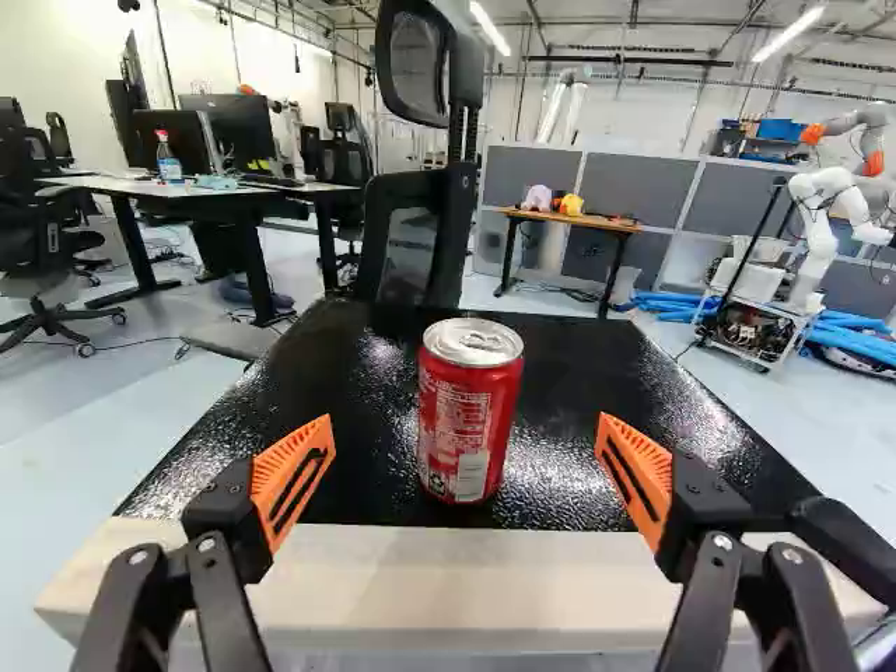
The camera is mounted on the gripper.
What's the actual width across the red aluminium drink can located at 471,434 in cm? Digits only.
5.5

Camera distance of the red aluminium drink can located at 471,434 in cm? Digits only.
18.7

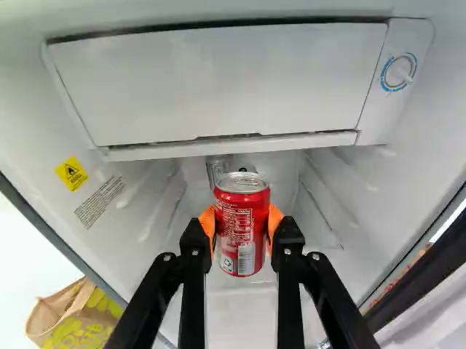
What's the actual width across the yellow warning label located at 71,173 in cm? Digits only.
2.6

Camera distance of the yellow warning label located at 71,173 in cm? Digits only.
18.9

